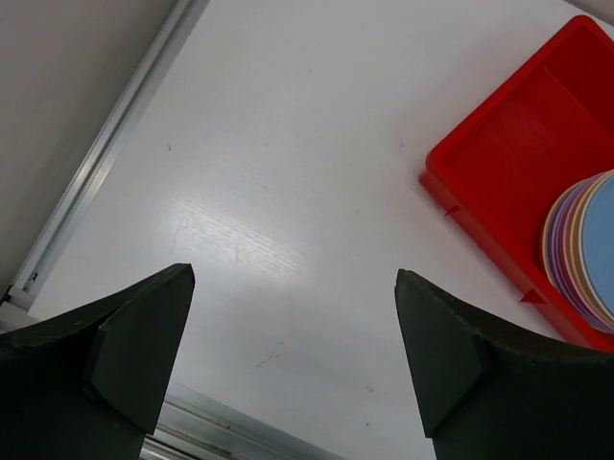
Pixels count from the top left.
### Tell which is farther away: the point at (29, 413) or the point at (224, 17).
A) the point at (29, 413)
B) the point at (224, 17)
B

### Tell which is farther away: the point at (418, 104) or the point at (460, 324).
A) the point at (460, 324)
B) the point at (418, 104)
B

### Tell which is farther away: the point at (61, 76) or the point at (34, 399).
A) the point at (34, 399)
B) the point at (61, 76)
B

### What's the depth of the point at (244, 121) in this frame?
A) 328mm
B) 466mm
B

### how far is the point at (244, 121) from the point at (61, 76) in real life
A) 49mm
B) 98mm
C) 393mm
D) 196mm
D

